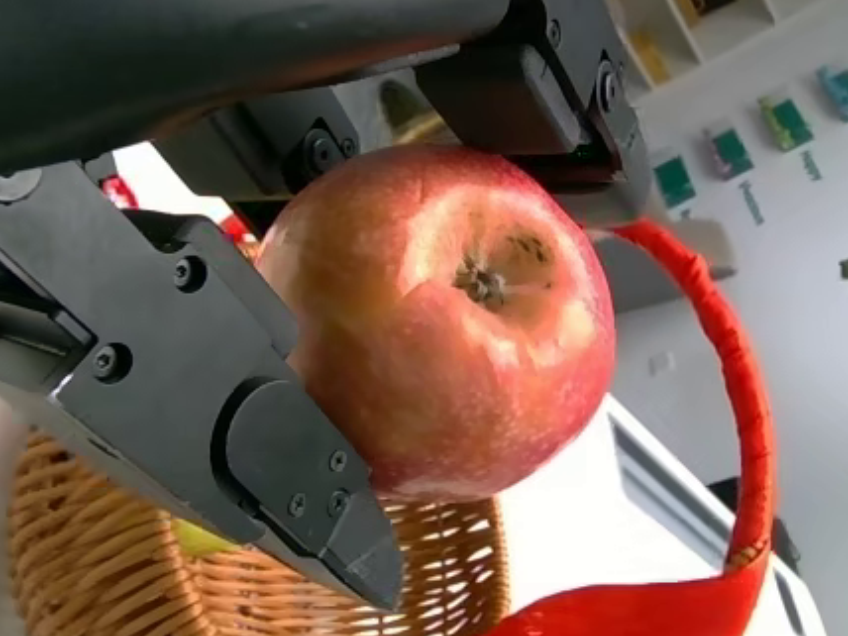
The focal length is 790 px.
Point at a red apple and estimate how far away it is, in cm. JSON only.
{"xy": [444, 292], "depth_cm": 12.4}
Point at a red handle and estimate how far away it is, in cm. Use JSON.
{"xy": [692, 621], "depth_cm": 18.2}
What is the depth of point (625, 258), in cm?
273.8
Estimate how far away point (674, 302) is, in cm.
313.2
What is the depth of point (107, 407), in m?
0.09
